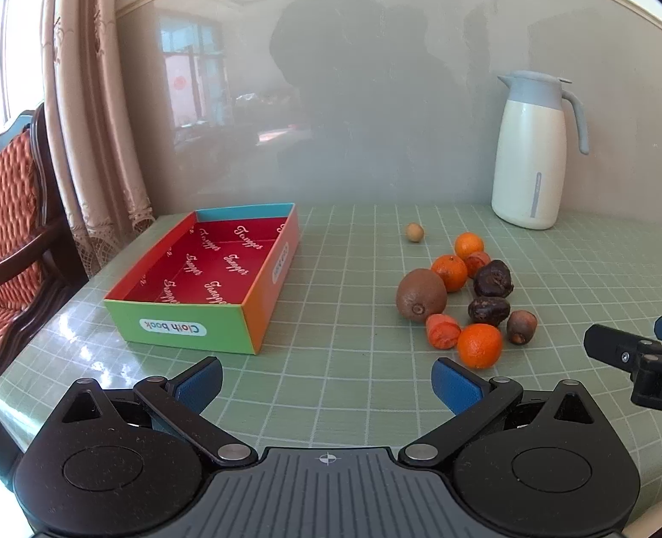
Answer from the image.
Query: What's the camera's distance to the spot at (117, 375)?
Result: 253 millimeters
Query: What's the camera's distance to the spot at (366, 398)?
Result: 230 millimeters
Query: What's the camera's distance to the spot at (187, 115)?
Result: 570 millimeters
Query: What's the camera's distance to the spot at (219, 143)?
Result: 597 millimeters
Query: What's the camera's distance to the spot at (478, 73)?
Result: 454 millimeters
Query: What's the camera's distance to the spot at (502, 86)?
Result: 457 millimeters
Query: What's the camera depth reading for the spot at (74, 239)?
Result: 552 millimeters
